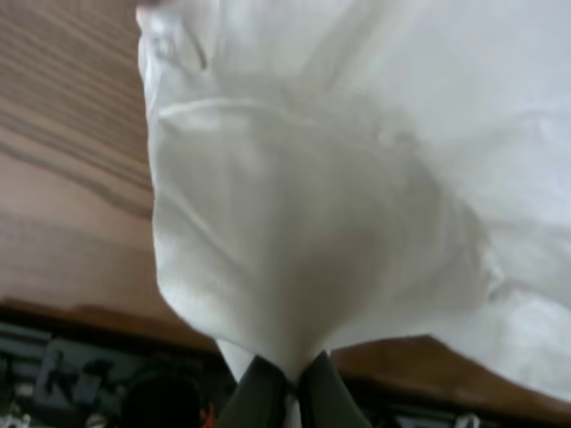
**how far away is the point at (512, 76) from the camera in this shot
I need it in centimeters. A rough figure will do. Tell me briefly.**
The point at (512, 76) lies at roughly 30 centimeters from the camera.

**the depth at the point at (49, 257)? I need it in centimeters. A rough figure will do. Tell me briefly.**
The distance between the lens and the point at (49, 257) is 30 centimeters.

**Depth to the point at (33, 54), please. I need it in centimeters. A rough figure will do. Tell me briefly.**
Seen from the camera, the point at (33, 54) lies at a depth of 25 centimeters.

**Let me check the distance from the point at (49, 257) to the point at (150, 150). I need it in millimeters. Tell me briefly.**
The point at (49, 257) and the point at (150, 150) sit about 120 millimeters from each other.

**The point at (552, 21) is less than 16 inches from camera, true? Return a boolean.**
True

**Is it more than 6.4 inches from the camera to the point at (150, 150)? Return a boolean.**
True

